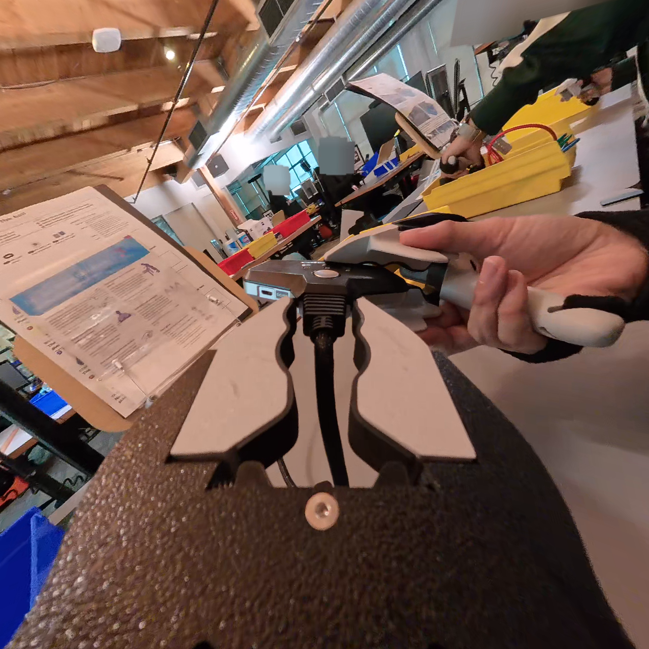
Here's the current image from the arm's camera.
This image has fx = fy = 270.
Operator: In this picture, how far from the camera is the ribbed black HDMI plug at 323,309? A rough figure will do. Answer in a sentence.
Robot: It's roughly 13 centimetres from the lens.
Operator: What's the depth to the yellow plastic bin at 502,182? A rough figure will do. Tell me briefly.
Robot: Maybe 61 centimetres.
Operator: distance camera the small grey-and-black metal HDMI switch at 316,277
A rough figure will do. Tell me briefly.
Robot: About 15 centimetres.
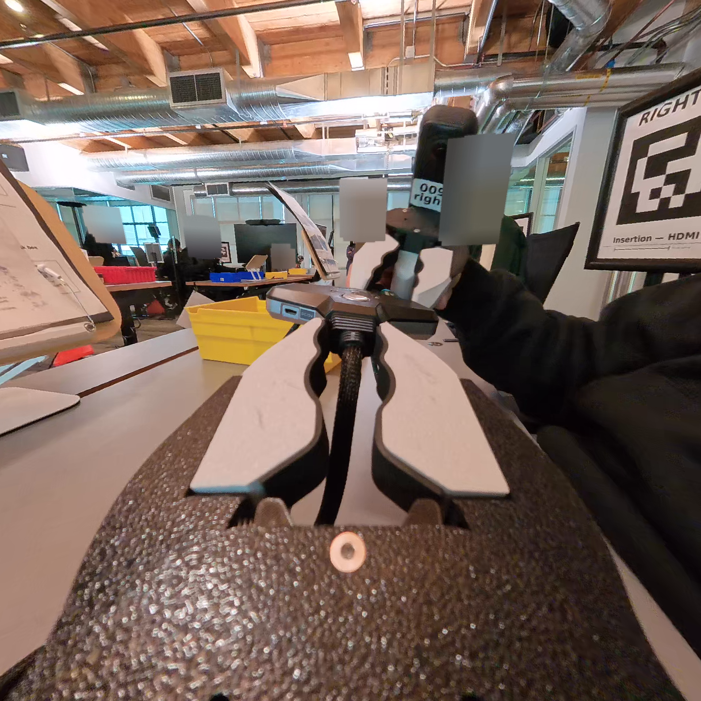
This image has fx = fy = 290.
Operator: In this picture, how far from the camera is the yellow bin at 235,326? A rough figure will do. Answer in a sentence.
Robot: It's roughly 51 centimetres from the lens.
Operator: What's the depth to the spot at pixel 623,541? A rough figure will do. Tell me briefly.
Robot: Maybe 18 centimetres.
Operator: distance camera the spot at pixel 0,336
A rough figure will do. Tell me briefly.
Robot: About 29 centimetres.
